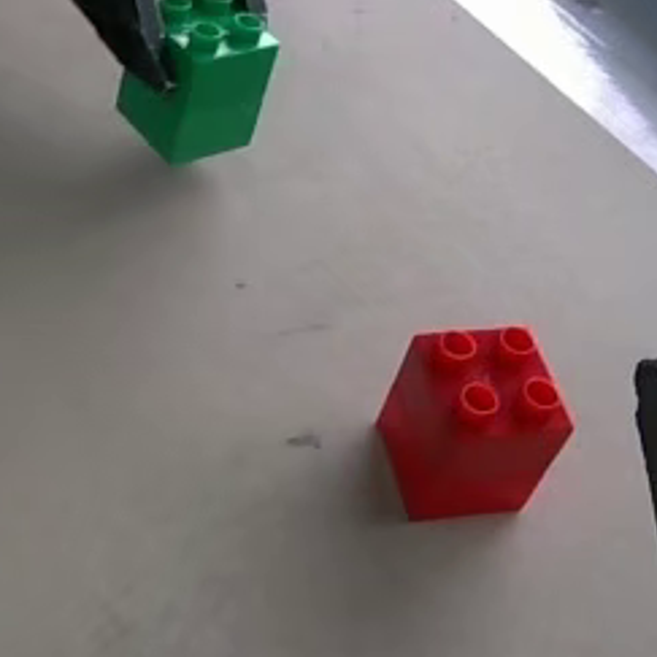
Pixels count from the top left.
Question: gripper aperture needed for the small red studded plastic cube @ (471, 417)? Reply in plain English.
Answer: Just about 4.7 cm.

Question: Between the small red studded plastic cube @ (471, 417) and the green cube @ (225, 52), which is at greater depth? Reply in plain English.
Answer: the green cube

